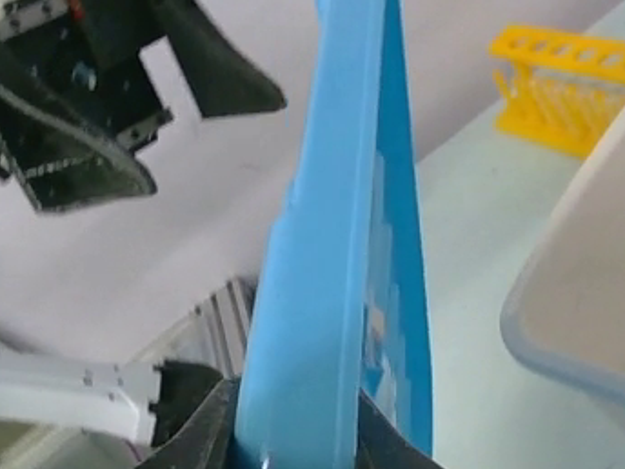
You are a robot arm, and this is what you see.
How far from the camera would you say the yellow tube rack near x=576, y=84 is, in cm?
72.3 centimeters

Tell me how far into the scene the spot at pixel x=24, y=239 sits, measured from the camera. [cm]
89.3 centimeters

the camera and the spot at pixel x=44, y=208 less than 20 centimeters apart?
nope

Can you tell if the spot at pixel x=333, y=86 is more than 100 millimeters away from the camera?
yep

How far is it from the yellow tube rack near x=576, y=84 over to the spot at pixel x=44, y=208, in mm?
550 millimeters

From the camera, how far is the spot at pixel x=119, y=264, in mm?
950 millimeters

